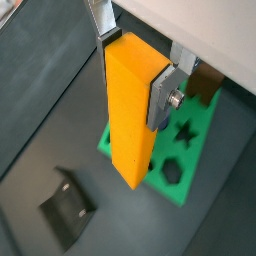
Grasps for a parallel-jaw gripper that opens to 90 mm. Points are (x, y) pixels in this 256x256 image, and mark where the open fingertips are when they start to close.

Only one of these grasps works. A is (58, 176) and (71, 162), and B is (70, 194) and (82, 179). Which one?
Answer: B

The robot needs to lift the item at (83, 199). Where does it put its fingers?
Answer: [[72, 194], [84, 185]]

